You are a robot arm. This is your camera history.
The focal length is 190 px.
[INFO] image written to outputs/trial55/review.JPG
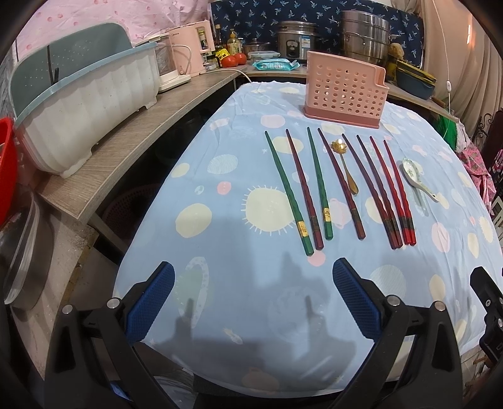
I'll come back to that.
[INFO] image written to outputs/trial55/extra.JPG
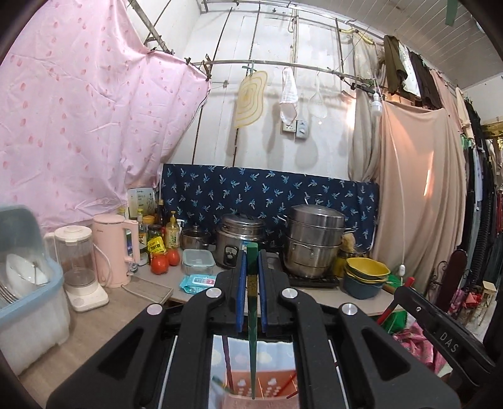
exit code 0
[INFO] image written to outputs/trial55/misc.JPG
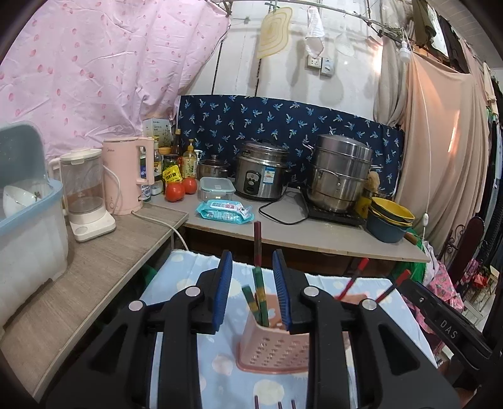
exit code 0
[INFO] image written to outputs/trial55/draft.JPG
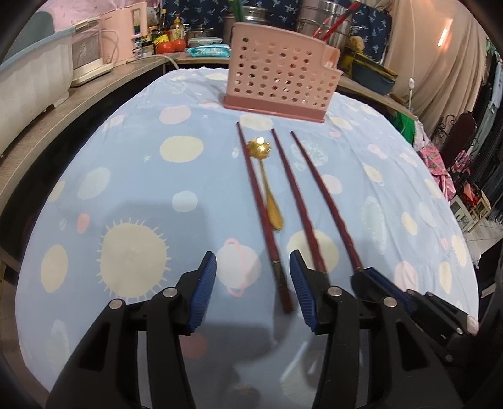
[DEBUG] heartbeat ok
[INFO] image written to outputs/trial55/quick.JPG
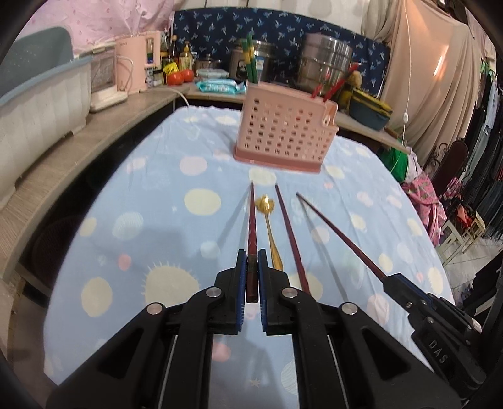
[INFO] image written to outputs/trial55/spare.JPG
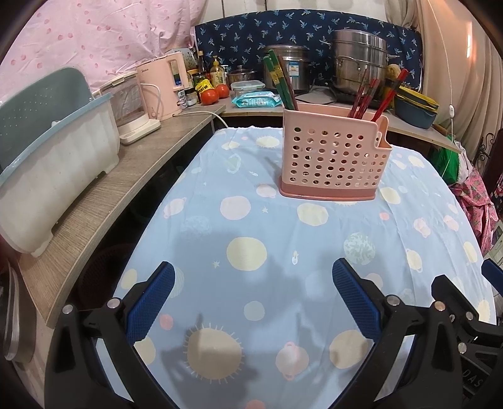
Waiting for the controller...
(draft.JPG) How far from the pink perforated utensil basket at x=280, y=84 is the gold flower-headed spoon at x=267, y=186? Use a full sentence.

The estimated distance from the pink perforated utensil basket at x=280, y=84 to the gold flower-headed spoon at x=267, y=186 is 181 millimetres.

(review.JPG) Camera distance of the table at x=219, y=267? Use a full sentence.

The table at x=219, y=267 sits 183 millimetres from the camera.

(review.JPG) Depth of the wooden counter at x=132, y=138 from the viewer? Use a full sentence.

From where the picture was taken, the wooden counter at x=132, y=138 is about 297 millimetres away.

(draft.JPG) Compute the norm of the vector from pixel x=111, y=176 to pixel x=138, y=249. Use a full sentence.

The 3D distance between pixel x=111, y=176 and pixel x=138, y=249 comes to 101 millimetres.

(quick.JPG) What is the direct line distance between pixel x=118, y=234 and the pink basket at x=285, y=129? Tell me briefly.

Straight-line distance, pixel x=118, y=234 to the pink basket at x=285, y=129: 308 millimetres.

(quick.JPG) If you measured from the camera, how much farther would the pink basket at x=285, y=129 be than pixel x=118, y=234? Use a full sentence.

The pink basket at x=285, y=129 is farther from the camera than pixel x=118, y=234 by 115 millimetres.

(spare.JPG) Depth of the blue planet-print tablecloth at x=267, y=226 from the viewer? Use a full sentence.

From the look of it, the blue planet-print tablecloth at x=267, y=226 is 279 millimetres from the camera.

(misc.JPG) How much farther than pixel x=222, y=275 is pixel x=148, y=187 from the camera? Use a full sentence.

The depth gap between pixel x=222, y=275 and the farther pixel x=148, y=187 is 603 millimetres.

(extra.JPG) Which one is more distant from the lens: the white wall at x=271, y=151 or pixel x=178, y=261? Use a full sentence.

For the white wall at x=271, y=151 versus pixel x=178, y=261, the deeper object is the white wall at x=271, y=151.

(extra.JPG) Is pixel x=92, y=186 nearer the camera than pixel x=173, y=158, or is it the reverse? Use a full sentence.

Of pixel x=92, y=186 and pixel x=173, y=158, nearest the camera position is pixel x=92, y=186.

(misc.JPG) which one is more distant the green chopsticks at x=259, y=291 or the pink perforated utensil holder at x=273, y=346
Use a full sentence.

Between the green chopsticks at x=259, y=291 and the pink perforated utensil holder at x=273, y=346, the one lying at greater depth is the pink perforated utensil holder.

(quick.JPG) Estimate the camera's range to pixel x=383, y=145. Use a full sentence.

The z-distance from the camera to pixel x=383, y=145 is 819 millimetres.

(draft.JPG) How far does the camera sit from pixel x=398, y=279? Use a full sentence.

The estimated depth of pixel x=398, y=279 from the camera is 140 millimetres.

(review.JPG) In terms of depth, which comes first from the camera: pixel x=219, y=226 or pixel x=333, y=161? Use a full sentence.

Checking pixel x=219, y=226 against pixel x=333, y=161, the one with less depth is pixel x=219, y=226.

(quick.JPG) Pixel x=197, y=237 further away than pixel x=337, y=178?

Nope.

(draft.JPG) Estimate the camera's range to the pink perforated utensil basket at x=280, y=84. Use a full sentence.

The range from the camera to the pink perforated utensil basket at x=280, y=84 is 256 millimetres.

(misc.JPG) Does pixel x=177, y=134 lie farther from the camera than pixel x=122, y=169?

Yep.

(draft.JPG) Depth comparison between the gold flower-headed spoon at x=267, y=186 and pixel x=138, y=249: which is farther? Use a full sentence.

From the camera's viewpoint, the farther of the gold flower-headed spoon at x=267, y=186 and pixel x=138, y=249 is the gold flower-headed spoon at x=267, y=186.

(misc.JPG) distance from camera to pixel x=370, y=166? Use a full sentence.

The picture puts pixel x=370, y=166 at a depth of 734 millimetres.

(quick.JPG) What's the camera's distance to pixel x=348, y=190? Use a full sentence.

From the lens, pixel x=348, y=190 is about 359 millimetres away.

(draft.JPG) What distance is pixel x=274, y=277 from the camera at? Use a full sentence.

The range from the camera to pixel x=274, y=277 is 135 millimetres.

